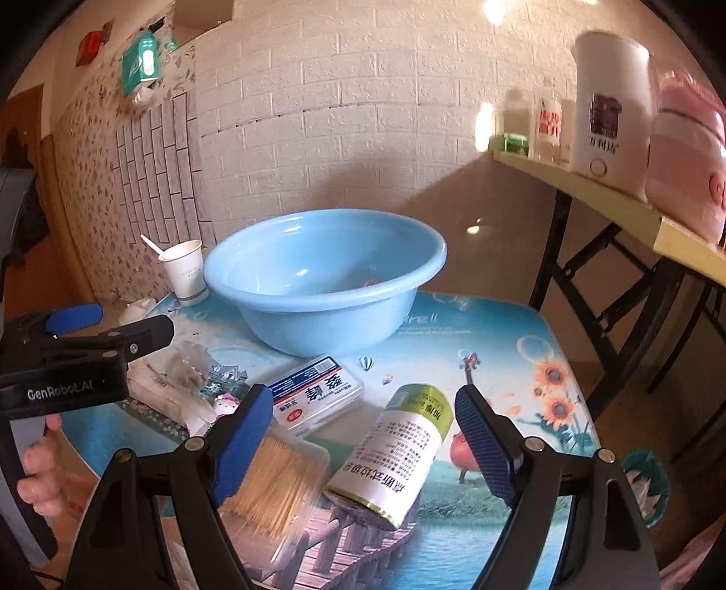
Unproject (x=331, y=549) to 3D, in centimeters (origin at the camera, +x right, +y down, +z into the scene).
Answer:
(-2.0, 14.6, 12.4)

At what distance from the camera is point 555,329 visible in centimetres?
79.5

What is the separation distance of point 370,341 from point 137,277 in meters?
1.520

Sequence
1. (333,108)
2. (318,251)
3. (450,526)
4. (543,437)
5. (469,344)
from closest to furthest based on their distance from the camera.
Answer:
(450,526) < (543,437) < (469,344) < (318,251) < (333,108)

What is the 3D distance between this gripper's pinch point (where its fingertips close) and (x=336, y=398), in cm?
8.0

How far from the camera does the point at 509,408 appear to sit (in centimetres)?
21.1

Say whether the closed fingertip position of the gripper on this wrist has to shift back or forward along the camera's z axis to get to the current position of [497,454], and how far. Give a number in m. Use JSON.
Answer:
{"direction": "back", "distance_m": 0.059}

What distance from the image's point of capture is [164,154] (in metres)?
0.706

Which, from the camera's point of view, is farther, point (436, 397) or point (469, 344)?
point (469, 344)

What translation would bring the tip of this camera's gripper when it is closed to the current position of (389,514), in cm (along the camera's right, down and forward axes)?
(1.2, 6.8, -1.5)

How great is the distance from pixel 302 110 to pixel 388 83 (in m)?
0.237

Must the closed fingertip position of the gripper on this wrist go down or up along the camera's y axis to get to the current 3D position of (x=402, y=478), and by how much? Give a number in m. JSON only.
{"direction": "down", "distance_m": 0.052}

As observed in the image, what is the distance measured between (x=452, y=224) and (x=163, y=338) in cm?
70.9

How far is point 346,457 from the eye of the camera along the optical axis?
0.183 meters

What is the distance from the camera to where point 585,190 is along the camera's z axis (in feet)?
0.624

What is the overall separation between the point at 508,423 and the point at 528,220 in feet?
2.400

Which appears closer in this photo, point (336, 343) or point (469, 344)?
point (336, 343)

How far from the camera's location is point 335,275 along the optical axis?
0.398m

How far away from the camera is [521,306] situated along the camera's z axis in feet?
1.131

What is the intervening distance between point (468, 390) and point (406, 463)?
64 millimetres

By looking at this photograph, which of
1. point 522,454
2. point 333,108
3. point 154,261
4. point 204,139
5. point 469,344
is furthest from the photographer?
point 154,261

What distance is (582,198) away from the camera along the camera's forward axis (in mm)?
198

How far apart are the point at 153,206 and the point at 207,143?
0.427 metres

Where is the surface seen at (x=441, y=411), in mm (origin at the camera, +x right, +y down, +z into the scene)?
(50, 65, 167)

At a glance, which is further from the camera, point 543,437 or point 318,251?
point 318,251

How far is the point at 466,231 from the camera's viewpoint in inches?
27.30

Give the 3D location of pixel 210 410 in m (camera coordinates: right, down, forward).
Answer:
(-0.121, 0.078, 0.186)
